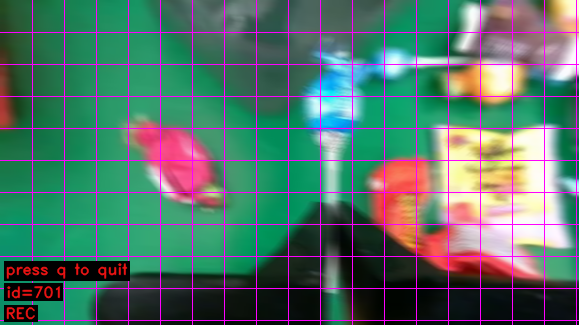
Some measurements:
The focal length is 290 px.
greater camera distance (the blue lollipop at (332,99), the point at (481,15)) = The point at (481,15).
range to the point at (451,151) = 19.1 centimeters.
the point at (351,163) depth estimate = 18.5 centimeters.
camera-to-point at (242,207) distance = 17.0 centimeters.
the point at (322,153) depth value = 18.4 centimeters.
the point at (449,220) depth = 18.2 centimeters.
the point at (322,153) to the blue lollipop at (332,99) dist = 8.9 centimeters.
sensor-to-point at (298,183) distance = 17.8 centimeters.
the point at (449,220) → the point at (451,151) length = 4.5 centimeters.
